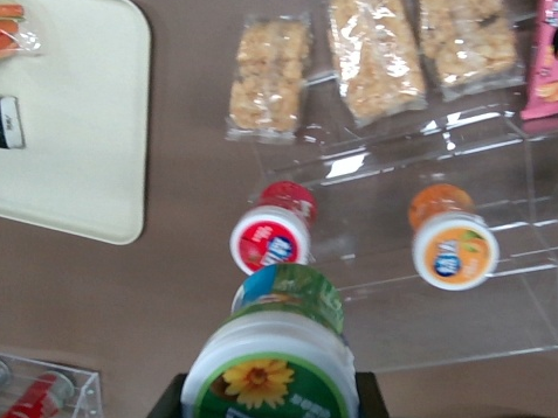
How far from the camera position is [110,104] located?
49.0 centimetres

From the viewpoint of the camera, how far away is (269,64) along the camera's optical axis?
0.406m

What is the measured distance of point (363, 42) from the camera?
39.0 cm

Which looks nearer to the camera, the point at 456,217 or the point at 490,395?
the point at 456,217

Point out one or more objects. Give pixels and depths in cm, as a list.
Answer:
- tray [67, 165]: 52.6 cm
- green-and-white lid [270, 413]: 12.6 cm

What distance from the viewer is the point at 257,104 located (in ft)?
1.329

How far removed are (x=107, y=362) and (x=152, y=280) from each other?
0.535ft

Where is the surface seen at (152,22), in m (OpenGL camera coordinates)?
(-0.121, 0.180, -0.453)

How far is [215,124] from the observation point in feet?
1.561

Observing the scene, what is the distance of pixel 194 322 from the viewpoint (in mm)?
572

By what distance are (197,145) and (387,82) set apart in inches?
8.29

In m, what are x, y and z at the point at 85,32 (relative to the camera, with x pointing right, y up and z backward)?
(-0.191, 0.176, -0.468)

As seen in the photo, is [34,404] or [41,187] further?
[34,404]

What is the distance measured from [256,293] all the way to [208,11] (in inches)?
13.65

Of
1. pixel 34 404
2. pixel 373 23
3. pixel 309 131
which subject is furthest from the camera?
pixel 34 404

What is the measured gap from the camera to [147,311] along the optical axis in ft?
1.900

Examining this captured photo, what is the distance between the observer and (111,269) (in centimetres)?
56.6
